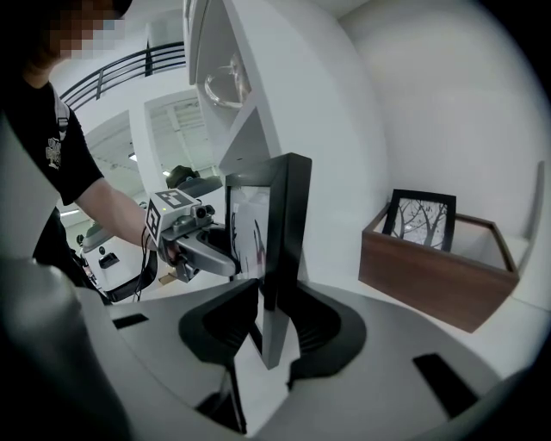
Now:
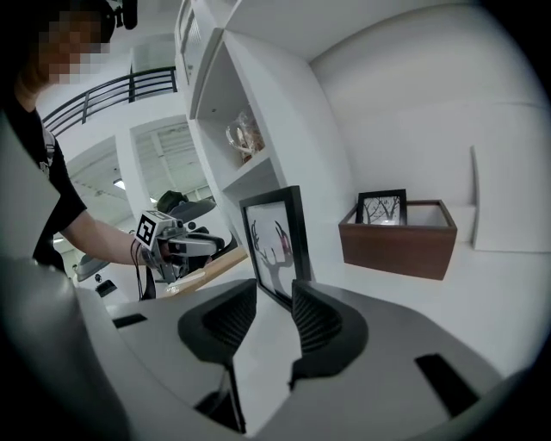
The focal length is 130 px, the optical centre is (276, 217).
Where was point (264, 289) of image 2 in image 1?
hidden
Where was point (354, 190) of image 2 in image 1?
[388, 186]
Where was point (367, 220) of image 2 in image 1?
[399, 230]
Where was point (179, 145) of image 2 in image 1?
[196, 119]
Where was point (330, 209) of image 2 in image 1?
[355, 208]
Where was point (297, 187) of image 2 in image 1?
[299, 159]
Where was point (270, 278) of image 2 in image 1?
hidden
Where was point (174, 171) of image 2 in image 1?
[190, 147]
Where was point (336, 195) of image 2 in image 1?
[366, 187]
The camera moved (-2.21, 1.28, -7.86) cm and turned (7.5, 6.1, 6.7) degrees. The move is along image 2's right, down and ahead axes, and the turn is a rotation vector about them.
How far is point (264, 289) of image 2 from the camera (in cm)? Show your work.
Same point in image 1: hidden, so can't triangulate
Depth ~ 26.2 cm
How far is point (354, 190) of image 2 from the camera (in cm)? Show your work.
Same point in image 1: (388, 186)
Lens distortion: too large to triangulate
Depth ~ 29.4 cm
